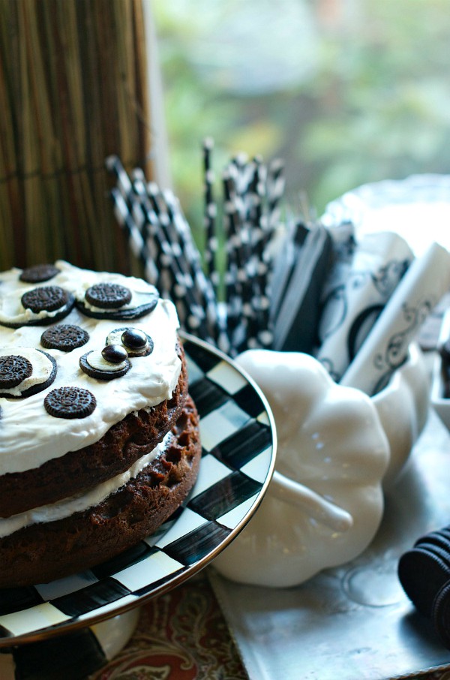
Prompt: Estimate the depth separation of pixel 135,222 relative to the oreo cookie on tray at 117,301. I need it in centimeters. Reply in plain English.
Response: by 13.1 cm

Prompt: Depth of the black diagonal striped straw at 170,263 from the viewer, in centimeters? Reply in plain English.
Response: Looks like 79.1 cm.

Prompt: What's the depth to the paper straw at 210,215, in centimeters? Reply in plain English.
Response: Roughly 80.2 cm from the viewpoint.

